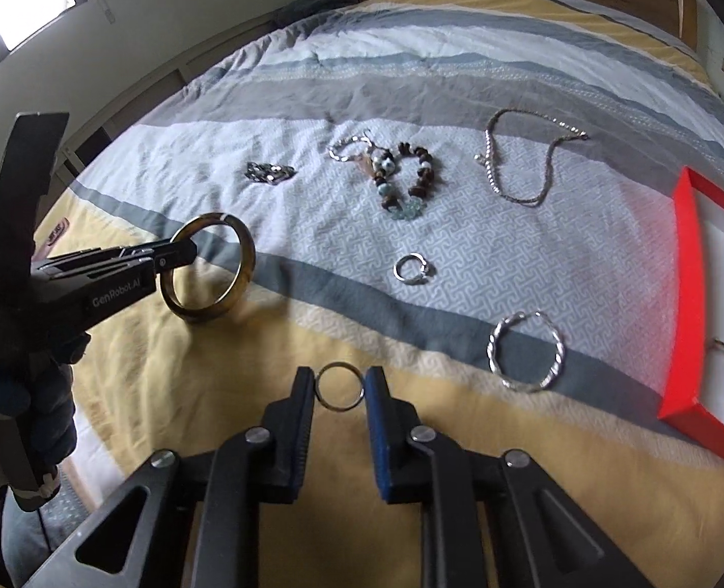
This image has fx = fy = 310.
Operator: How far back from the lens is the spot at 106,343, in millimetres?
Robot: Approximately 196 millimetres.
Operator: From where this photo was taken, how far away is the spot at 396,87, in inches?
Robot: Approximately 12.8 inches.
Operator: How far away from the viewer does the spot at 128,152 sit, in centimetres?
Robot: Approximately 40.8 centimetres.
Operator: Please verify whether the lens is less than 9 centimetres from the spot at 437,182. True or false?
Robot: False.
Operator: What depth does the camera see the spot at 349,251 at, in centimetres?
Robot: Approximately 19.4 centimetres.
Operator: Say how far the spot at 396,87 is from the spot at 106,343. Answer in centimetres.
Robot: Approximately 41.6 centimetres.
